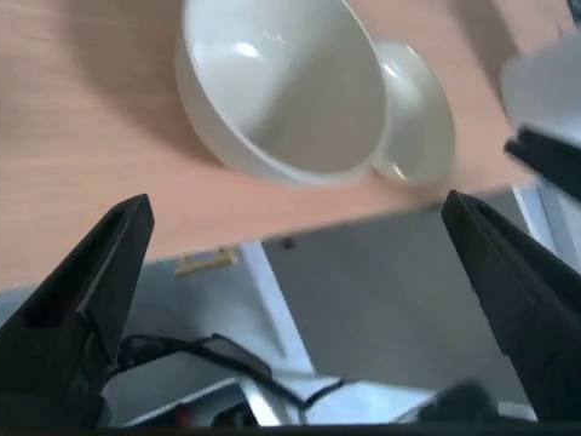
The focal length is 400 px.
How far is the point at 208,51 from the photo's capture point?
253 millimetres

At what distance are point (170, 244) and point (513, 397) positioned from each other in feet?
2.096

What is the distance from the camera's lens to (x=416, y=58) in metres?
0.389

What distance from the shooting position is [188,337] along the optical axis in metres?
0.931

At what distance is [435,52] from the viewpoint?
0.467 meters

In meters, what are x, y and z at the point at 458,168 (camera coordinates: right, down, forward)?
(0.172, -0.050, 0.416)

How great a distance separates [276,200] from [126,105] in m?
0.106

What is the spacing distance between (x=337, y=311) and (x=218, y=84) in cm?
70.7

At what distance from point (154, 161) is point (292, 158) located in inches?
3.47

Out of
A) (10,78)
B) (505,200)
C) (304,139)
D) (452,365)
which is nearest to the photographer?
(10,78)

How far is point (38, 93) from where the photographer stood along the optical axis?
0.619 ft

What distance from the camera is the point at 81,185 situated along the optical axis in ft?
0.619

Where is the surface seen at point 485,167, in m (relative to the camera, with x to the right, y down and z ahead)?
(0.220, -0.057, 0.456)

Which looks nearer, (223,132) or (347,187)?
(223,132)

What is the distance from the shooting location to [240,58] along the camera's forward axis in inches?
10.53

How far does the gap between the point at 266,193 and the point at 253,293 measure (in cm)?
81.6

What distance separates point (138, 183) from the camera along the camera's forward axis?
8.13 inches

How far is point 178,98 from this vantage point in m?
0.237

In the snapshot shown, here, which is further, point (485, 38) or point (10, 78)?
point (485, 38)

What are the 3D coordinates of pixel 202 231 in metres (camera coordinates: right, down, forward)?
(-0.049, 0.008, 0.220)

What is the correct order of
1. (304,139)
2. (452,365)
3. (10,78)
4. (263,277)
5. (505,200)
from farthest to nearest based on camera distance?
(263,277) → (452,365) → (505,200) → (304,139) → (10,78)

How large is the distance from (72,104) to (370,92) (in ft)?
0.580

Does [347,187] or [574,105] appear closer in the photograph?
[347,187]
